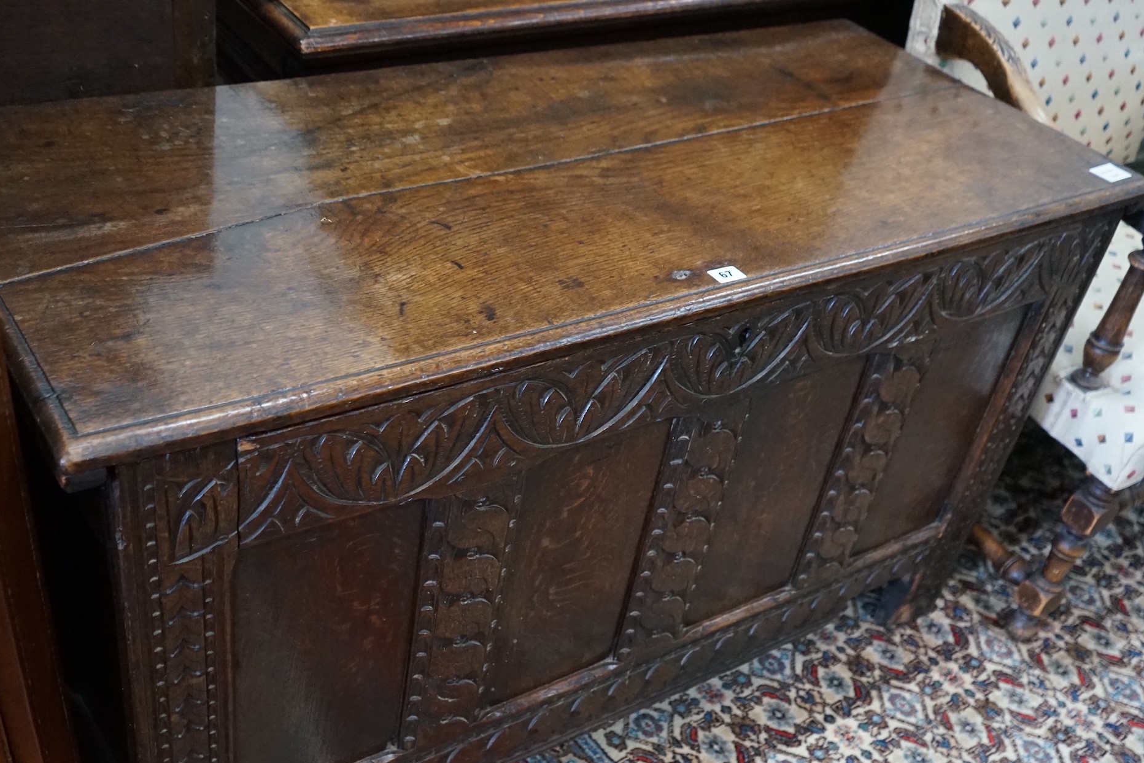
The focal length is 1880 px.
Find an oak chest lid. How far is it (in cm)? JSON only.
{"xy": [469, 219], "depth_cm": 195.2}
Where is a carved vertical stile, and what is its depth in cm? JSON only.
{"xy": [186, 692], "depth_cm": 185.7}
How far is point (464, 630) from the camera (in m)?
2.07
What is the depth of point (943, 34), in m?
2.61
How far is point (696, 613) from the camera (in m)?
2.39
